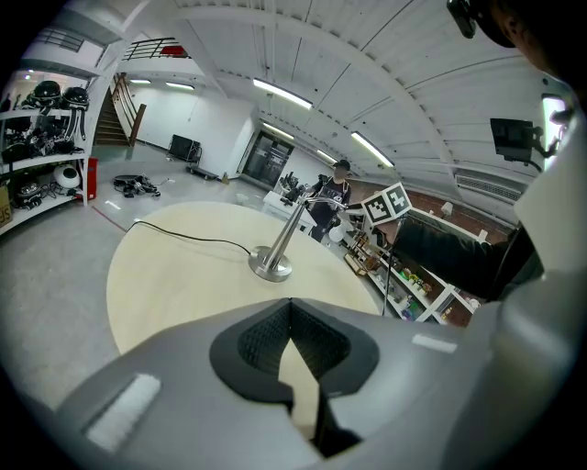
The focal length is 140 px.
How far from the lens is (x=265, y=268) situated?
16.14 inches

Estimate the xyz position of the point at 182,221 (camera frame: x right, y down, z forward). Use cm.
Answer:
(-38.5, -3.9, 42.4)

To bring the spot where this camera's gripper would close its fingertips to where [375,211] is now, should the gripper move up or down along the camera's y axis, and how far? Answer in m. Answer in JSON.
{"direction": "up", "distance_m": 0.100}

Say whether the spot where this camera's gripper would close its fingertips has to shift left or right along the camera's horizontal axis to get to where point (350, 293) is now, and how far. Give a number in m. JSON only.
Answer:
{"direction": "right", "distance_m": 0.262}

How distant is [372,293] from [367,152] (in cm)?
388.6

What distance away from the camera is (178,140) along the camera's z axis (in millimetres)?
3072

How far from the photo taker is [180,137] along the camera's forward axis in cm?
304.5

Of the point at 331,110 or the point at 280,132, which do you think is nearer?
the point at 331,110

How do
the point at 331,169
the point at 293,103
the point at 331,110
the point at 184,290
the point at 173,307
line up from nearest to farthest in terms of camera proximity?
the point at 173,307 → the point at 184,290 → the point at 331,110 → the point at 293,103 → the point at 331,169

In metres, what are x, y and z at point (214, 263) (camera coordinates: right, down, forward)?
(-0.210, 0.087, 0.350)

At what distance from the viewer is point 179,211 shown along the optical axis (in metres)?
0.461

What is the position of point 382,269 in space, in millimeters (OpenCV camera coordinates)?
(2275, 908, 2984)

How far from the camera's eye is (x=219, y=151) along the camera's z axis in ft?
12.806

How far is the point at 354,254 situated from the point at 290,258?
3.470 m

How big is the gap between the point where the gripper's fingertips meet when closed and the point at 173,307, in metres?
0.259

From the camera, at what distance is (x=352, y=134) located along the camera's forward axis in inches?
93.76

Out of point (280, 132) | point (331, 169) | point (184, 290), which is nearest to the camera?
point (184, 290)

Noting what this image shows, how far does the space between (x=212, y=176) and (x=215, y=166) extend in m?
0.503

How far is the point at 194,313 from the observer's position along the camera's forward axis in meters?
0.213

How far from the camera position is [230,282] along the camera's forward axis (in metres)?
0.328

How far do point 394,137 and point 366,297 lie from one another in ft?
10.761

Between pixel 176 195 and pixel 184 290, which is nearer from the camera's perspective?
pixel 184 290

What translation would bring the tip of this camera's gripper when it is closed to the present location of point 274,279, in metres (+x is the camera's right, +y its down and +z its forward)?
(-0.056, 0.090, 0.300)

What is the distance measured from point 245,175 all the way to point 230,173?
2.307 feet

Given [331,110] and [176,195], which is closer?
[176,195]

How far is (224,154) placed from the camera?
3981 mm

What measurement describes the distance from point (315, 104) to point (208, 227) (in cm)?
373.1
